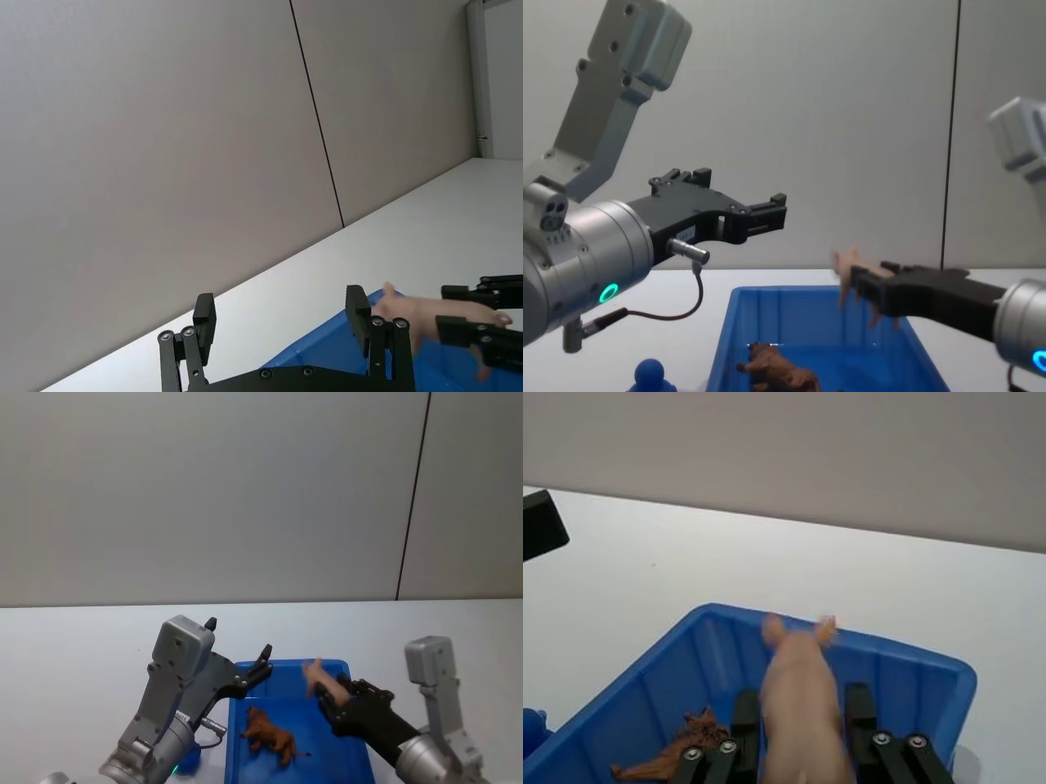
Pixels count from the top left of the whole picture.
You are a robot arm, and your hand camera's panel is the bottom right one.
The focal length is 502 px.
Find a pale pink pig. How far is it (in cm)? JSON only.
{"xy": [801, 714], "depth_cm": 15.1}
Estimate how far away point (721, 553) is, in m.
0.534
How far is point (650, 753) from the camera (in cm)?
28.9
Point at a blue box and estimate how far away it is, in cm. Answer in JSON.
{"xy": [669, 677], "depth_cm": 30.0}
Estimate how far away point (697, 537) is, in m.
0.574
